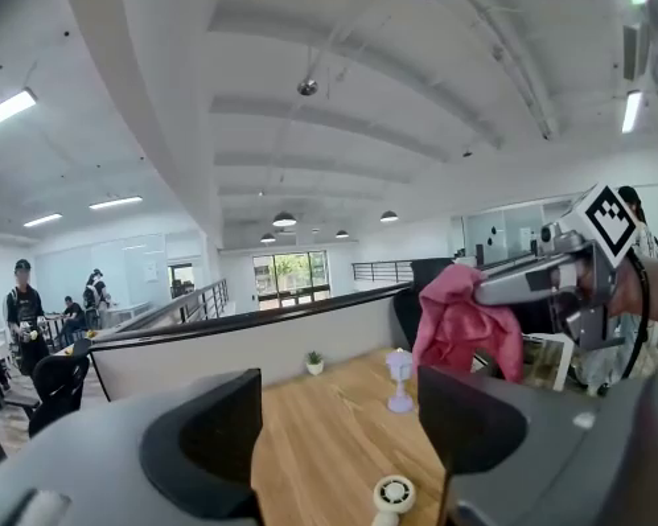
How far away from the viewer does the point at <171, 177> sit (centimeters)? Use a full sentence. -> In this image, the depth of the point at <171, 177> is roughly 160 centimeters.
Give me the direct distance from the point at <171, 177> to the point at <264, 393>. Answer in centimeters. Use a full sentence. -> The segment joining the point at <171, 177> and the point at <264, 393> has a length of 207 centimeters.
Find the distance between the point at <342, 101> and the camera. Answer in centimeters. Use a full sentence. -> The range from the camera to the point at <342, 101> is 277 centimeters.
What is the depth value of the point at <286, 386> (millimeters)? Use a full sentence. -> The range from the camera to the point at <286, 386> is 660 millimeters.
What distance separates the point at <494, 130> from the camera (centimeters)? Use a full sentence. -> From the viewpoint of this photo, the point at <494, 130> is 301 centimeters away.
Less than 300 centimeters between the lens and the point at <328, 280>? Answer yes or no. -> no
